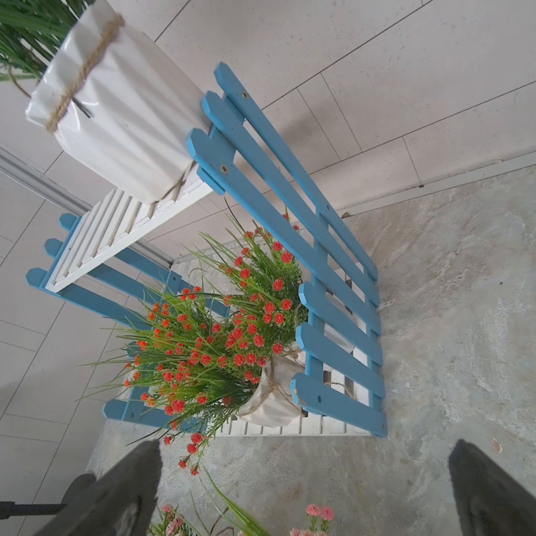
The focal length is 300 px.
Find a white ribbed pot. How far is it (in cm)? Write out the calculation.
Location: (140, 99)
Edges: (77, 159), (166, 56)
Size in the image = √((166 − 77)² + (159 − 56)²) = 136 px
Physical size ≈ 8.5 cm
Distance from the camera = focal length × physical size ÷ size in the image = 300 × 8.5 ÷ 136 = 18.8 cm
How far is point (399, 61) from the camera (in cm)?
34.2
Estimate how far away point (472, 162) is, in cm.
42.5
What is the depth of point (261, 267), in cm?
28.7
